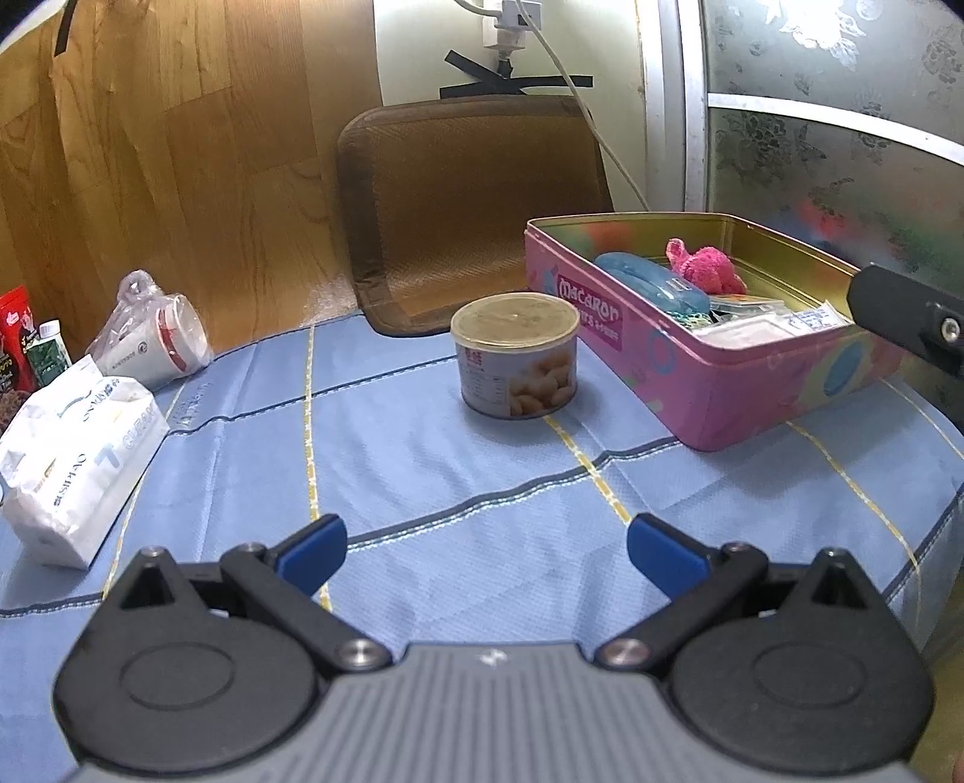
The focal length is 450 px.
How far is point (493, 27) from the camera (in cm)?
39.7
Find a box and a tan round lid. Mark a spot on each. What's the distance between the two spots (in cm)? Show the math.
Box: pixel (714, 398), depth ~ 22.8 cm
Tan round lid: pixel (503, 321), depth ~ 28.6 cm
Gap across the image ~ 12.7 cm
Depth gap = 28.6 - 22.8 = 5.8 cm
Total distance = sqrt(gap across the image**2 + depth gap**2) = sqrt(12.7**2 + 5.8**2) = 14.0 cm
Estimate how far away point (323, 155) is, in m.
0.440
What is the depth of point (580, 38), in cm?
46.9
